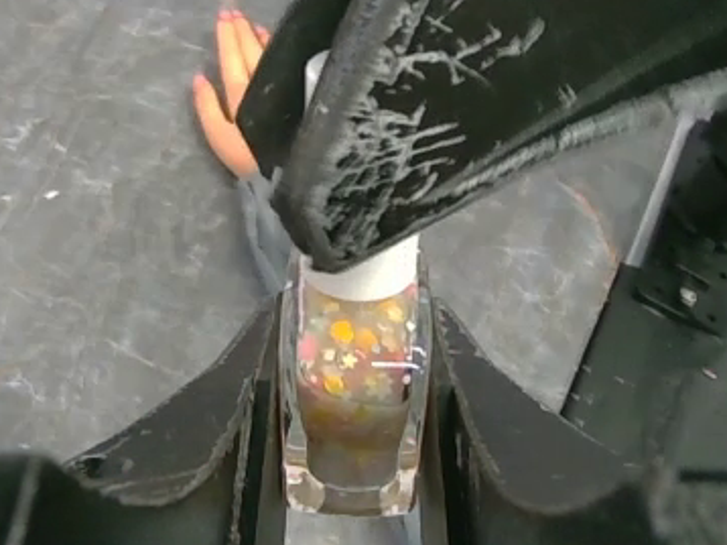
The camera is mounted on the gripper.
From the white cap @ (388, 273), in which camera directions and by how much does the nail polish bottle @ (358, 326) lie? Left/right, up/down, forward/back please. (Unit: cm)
left: 0.4 centimeters; down: 0.7 centimeters; back: 0.1 centimeters
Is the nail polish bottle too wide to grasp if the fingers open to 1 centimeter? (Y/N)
Y
